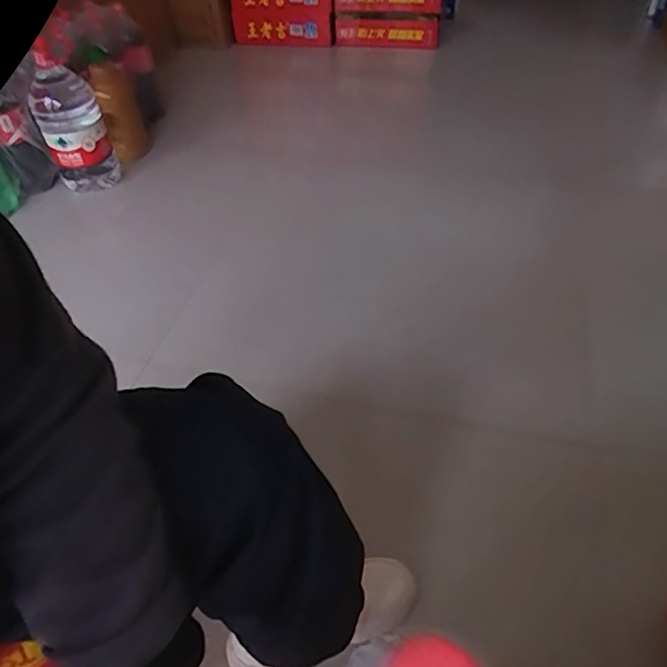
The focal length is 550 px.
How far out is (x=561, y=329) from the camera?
1.777 m

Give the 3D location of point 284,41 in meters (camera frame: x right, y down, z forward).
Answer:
(-0.197, -1.186, 2.235)

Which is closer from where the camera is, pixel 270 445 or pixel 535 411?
pixel 270 445

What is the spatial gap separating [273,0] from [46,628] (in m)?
2.369

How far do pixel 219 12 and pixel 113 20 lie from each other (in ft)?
2.302

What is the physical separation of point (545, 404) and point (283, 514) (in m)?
1.562

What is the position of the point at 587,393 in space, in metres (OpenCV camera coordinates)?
(0.818, 0.194, 1.772)

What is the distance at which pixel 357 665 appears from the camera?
24.4 centimetres

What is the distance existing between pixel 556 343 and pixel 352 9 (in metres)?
1.480

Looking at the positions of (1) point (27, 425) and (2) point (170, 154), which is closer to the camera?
(1) point (27, 425)

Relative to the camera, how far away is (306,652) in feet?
1.882

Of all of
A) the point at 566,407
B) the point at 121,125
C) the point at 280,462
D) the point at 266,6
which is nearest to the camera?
the point at 280,462

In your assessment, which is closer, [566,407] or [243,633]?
[243,633]

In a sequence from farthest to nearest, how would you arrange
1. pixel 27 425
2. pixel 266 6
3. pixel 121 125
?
pixel 266 6
pixel 121 125
pixel 27 425

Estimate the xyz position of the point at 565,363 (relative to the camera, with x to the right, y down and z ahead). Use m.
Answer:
(0.740, 0.095, 1.754)

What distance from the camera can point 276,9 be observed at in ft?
7.156

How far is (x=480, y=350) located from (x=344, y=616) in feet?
4.716

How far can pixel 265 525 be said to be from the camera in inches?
14.38

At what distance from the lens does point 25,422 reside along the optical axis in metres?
0.272

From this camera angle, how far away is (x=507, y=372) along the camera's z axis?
72.62 inches

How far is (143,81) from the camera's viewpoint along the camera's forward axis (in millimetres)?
1703

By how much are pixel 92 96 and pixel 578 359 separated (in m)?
1.631

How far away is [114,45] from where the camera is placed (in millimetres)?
1648
